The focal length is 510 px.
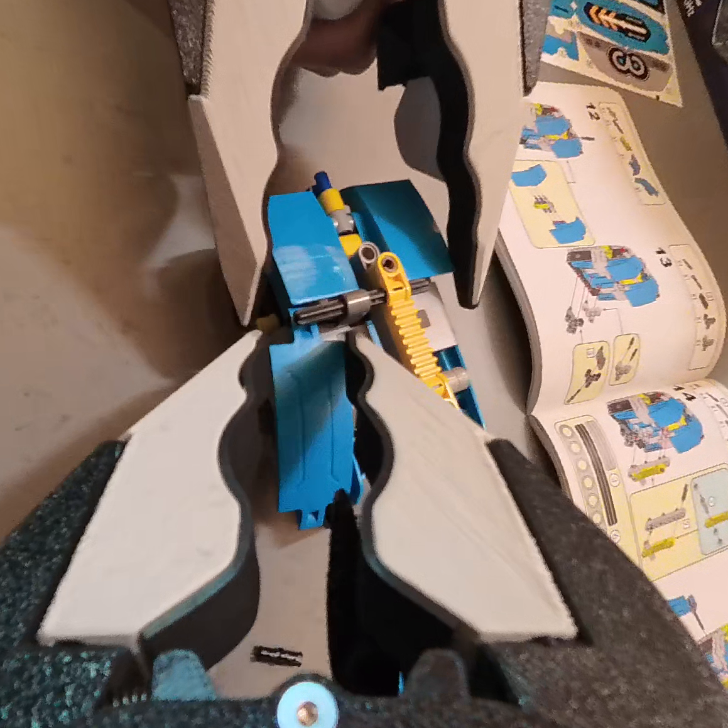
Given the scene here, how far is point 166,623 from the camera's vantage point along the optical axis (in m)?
0.060

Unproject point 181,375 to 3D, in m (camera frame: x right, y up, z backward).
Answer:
(-0.070, -0.005, -0.186)

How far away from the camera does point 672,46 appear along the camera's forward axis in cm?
37.4

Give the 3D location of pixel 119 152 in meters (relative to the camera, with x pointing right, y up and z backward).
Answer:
(-0.098, 0.083, -0.196)

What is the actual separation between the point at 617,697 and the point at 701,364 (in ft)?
0.928

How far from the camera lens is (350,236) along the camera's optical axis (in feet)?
0.574

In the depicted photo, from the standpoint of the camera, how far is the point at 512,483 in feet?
0.284

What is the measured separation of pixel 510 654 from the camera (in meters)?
0.061

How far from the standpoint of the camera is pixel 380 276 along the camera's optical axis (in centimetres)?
15.9

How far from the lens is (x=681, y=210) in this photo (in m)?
0.336

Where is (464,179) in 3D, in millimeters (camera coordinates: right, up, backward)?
(30, 57, -167)

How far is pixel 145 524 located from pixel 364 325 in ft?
0.338

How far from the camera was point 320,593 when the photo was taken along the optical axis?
7.37 inches

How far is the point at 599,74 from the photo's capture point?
13.20 inches
